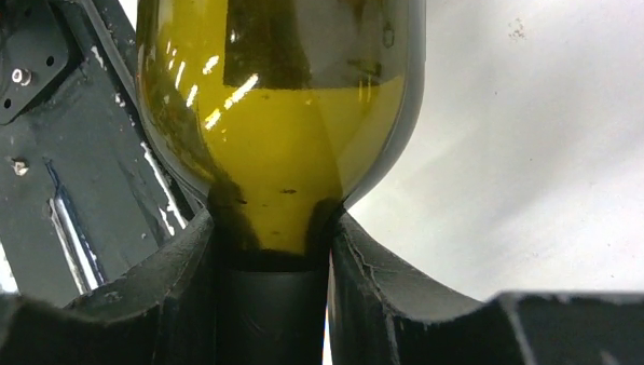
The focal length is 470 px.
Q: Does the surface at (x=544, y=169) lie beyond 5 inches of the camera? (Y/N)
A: Y
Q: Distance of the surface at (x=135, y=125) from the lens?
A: 24.0 centimetres
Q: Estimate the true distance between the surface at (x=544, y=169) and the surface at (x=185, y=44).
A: 14.1 centimetres
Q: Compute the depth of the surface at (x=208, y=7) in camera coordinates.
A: 9.0 centimetres
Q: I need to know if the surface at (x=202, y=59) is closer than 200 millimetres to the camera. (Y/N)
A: Y
